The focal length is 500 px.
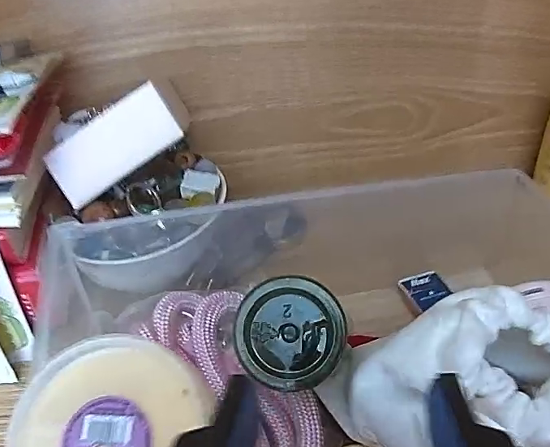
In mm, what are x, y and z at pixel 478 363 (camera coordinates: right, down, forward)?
(62, 43, 139)

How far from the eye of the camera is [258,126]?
33.4 centimetres

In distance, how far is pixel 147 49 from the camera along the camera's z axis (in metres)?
0.289

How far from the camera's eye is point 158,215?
23.5cm

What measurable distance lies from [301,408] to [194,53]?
0.216 m

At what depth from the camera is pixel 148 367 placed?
0.441 feet

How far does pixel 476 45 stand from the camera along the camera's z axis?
0.324 m

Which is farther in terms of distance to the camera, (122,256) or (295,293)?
(122,256)

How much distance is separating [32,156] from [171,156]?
0.090m

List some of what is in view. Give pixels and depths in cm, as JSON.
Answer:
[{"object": "dark green jar", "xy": [291, 333], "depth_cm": 16.9}]

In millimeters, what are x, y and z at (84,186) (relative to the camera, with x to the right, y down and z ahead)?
(-100, -20, 249)

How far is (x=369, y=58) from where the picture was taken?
319 mm

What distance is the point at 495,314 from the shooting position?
0.481ft

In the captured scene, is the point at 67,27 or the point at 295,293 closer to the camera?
the point at 295,293

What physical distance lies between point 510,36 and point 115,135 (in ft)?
0.922

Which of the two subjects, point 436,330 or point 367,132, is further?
point 367,132

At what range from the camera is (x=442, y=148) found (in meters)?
0.372

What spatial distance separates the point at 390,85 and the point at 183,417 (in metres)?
0.277
